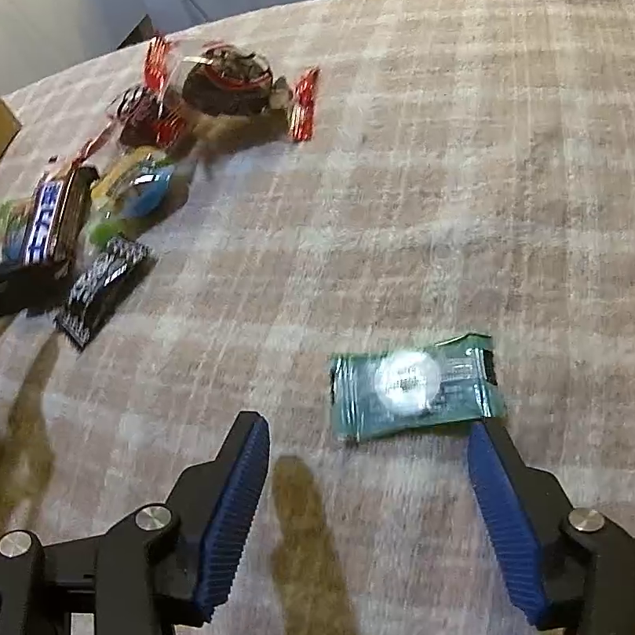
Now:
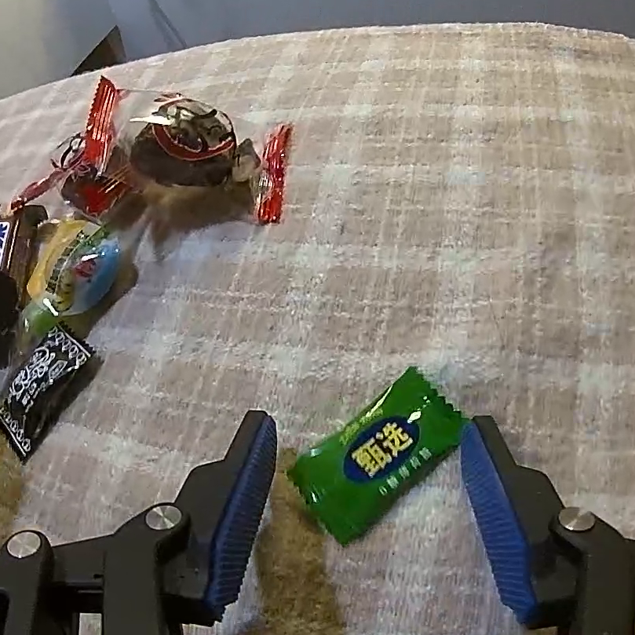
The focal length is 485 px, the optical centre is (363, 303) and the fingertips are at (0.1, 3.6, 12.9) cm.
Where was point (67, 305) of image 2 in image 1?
[123, 210]
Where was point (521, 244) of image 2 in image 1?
[515, 141]
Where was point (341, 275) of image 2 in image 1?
[363, 173]
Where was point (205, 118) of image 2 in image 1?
[246, 59]
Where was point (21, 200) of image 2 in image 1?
[76, 157]
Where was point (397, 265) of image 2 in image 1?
[410, 162]
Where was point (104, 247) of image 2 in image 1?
[159, 173]
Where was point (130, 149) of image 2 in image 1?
[183, 87]
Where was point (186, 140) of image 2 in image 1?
[230, 74]
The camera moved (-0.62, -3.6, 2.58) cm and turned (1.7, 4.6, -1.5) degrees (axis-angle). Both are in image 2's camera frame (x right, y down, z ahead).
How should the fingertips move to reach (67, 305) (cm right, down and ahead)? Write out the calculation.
In image 1: (123, 210)
Lens distortion: too large to triangulate
Depth: about 15.8 cm
Right of the camera: about -11.1 cm
Down from the camera: about 0.1 cm
Offset = (right, down, depth) - fingertips = (-11.1, 0.1, 15.8) - (0.1, 3.6, 12.9) = (-11.2, -3.5, 2.9) cm
Would the fingertips close on that exact spot? no
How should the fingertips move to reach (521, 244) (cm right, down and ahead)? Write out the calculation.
In image 1: (515, 141)
Lens distortion: too large to triangulate
Depth: about 15.2 cm
Right of the camera: about 5.2 cm
Down from the camera: about -1.9 cm
Offset = (right, down, depth) - fingertips = (5.2, -1.9, 15.2) - (0.1, 3.6, 12.9) = (5.1, -5.5, 2.3) cm
Would the fingertips close on that exact spot? no
